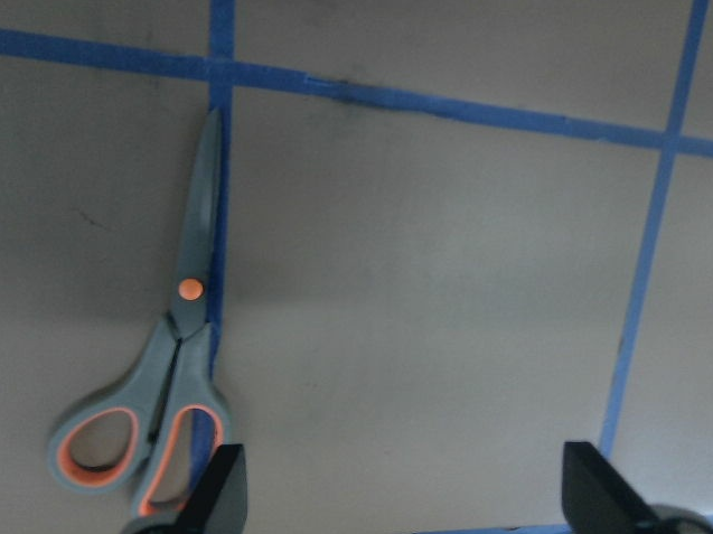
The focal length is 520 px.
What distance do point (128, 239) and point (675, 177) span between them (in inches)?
10.85

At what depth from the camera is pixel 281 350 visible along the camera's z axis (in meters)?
0.25

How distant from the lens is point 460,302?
26.4 centimetres

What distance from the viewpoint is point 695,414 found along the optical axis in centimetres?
31.0

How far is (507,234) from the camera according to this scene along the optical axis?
26.1 centimetres

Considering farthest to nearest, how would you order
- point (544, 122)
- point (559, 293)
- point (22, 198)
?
point (559, 293) → point (544, 122) → point (22, 198)

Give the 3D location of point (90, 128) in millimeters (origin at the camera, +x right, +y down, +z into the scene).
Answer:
(-111, -58, 216)

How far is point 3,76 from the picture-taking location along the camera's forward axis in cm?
20.6

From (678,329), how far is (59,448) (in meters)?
0.33

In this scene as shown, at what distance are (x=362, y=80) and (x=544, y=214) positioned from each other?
114mm

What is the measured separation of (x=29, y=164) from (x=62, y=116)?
2.4 centimetres

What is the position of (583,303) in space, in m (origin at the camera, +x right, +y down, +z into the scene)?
(0.123, 0.020, 0.278)

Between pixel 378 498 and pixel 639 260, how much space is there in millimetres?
192

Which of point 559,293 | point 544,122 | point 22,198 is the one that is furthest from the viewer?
point 559,293

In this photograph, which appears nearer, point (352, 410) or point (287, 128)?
point (287, 128)

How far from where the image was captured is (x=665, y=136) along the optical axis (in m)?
0.27

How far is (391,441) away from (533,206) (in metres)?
0.14

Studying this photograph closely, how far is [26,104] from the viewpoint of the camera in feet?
0.69

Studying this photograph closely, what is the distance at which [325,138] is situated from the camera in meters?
0.23

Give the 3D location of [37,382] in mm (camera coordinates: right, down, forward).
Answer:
(-144, 52, 234)

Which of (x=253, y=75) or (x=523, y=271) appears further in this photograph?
(x=523, y=271)

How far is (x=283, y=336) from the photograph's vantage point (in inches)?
9.85

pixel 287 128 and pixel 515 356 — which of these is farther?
pixel 515 356
